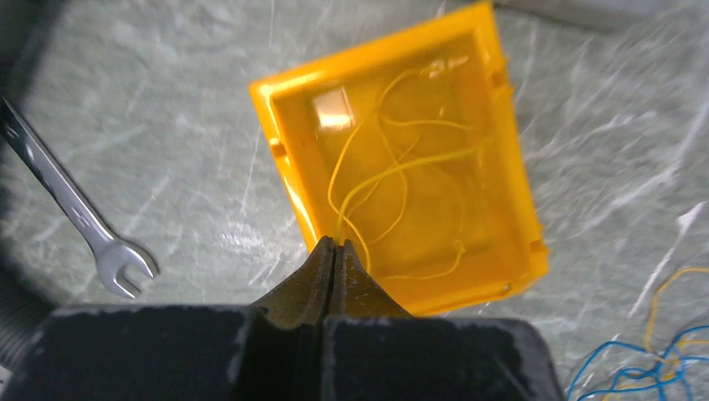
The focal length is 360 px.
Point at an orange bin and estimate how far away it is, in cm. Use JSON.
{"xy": [387, 117], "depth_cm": 24.7}
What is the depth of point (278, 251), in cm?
28.0
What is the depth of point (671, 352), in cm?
28.8
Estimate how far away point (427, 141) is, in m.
0.251
